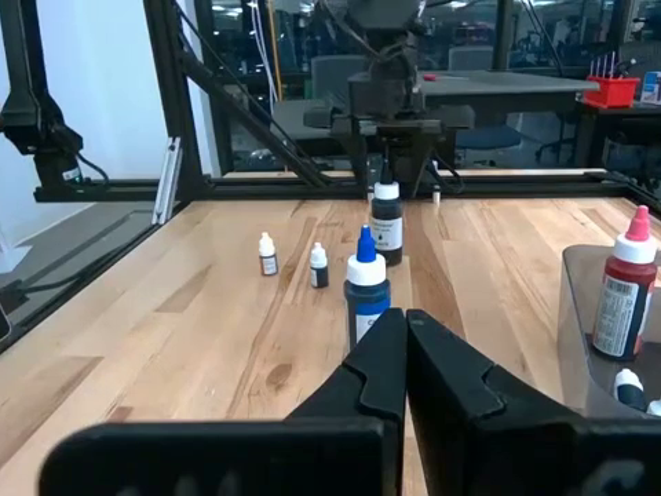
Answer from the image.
Input: How far away does point (572, 261) sit from the point where this was shot? Tell me briefly.
Output: It's about 34.5 cm away.
Input: How far does point (186, 252) lie from the point of view of this shot? Tell me briefly.
Output: Estimated at 58.9 cm.
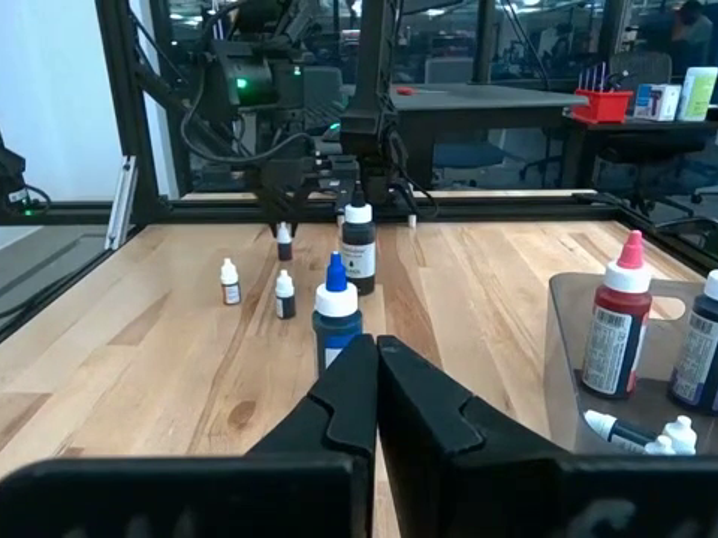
Input: How far away does point (667, 75) sit from the point where this was shot? Tell me briefly.
Output: It's about 259.5 cm away.
Input: How far does point (705, 393) lie from the point of view of this shot? Tell me briefly.
Output: Estimated at 34.1 cm.
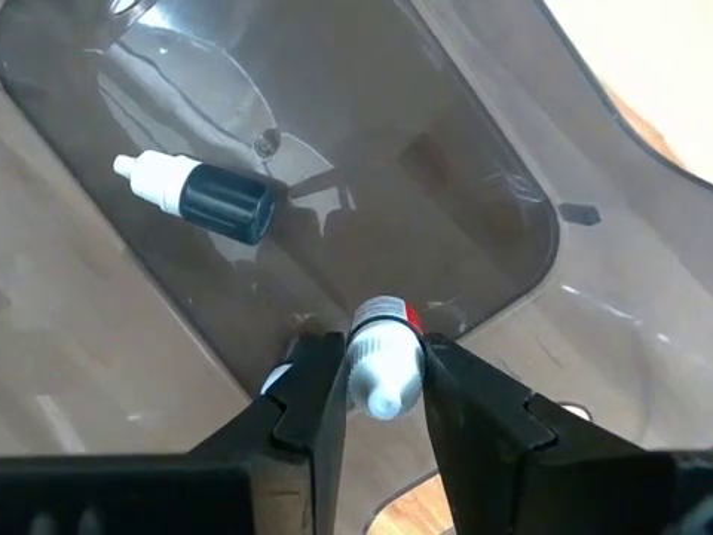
Input: How far away does point (627, 177) sit from the point where this was shot? Tell me briefly.
Output: It's about 14.5 cm away.
Input: How far does point (525, 302) lie from the point of view of this shot? Tell me briefly.
Output: Estimated at 15.5 cm.
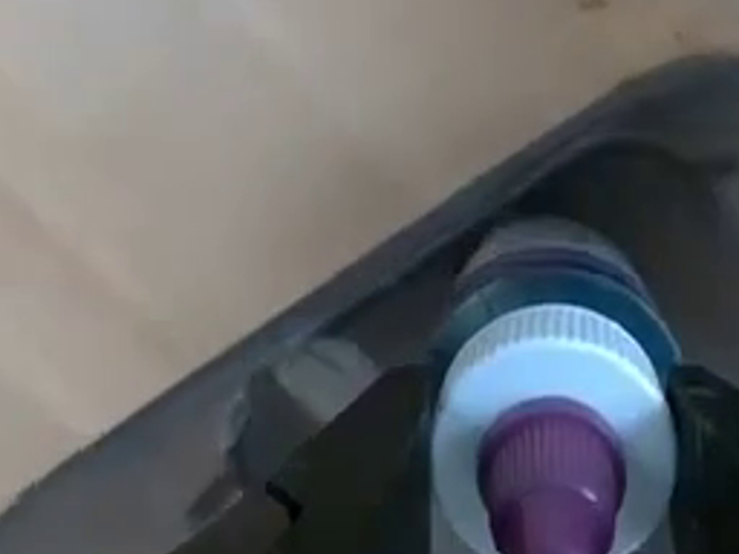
Input: How far away does point (339, 160) sit from the point where this was shot? Tell me briefly.
Output: It's about 19.8 cm away.
Input: How far does point (711, 543) lie from the point of view of this shot? Tell me briefly.
Output: Estimated at 8.4 cm.
